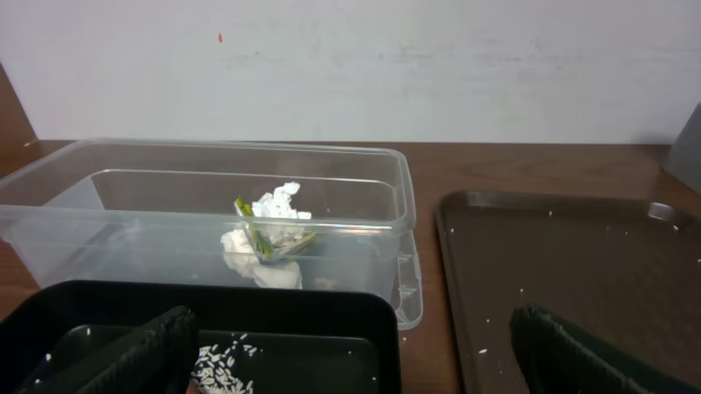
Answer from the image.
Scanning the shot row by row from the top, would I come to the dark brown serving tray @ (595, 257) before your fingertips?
yes
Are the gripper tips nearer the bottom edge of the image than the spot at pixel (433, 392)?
no
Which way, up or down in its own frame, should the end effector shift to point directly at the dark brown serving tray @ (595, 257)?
down
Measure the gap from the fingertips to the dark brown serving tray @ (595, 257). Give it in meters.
0.368m
